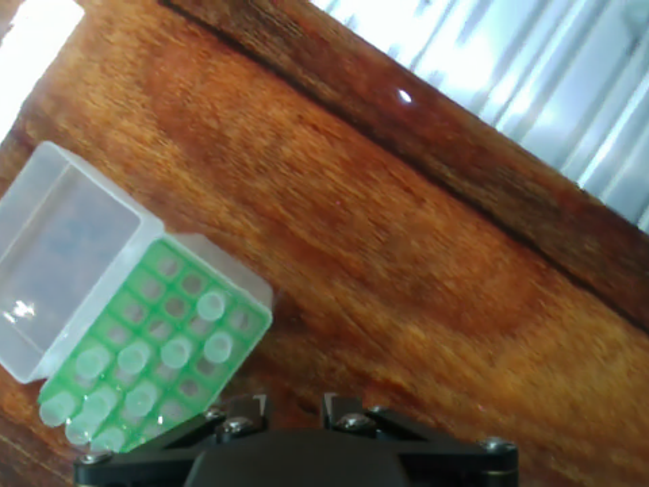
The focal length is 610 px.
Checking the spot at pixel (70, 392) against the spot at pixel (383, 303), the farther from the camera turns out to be the spot at pixel (383, 303).
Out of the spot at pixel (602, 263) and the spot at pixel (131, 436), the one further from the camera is the spot at pixel (602, 263).
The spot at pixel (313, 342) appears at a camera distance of 50.0 cm.
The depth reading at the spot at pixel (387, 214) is 49.5 cm.
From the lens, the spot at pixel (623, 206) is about 50.3 cm away.
